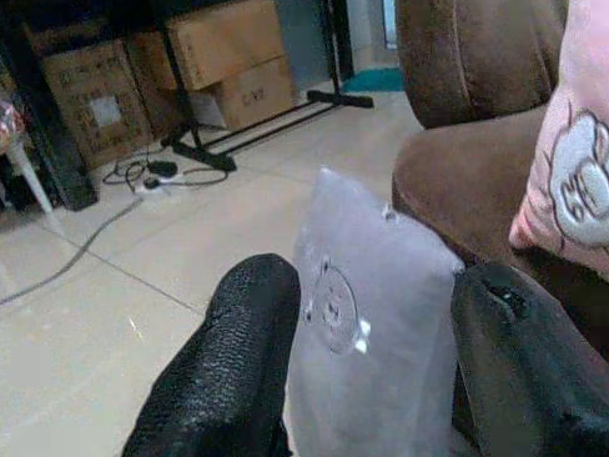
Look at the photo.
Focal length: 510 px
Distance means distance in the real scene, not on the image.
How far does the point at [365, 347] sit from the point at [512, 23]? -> Approximately 45.3 centimeters.
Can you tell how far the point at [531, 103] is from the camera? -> Approximately 67.2 centimeters.
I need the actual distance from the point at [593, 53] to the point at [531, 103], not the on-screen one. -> Approximately 39.3 centimeters.
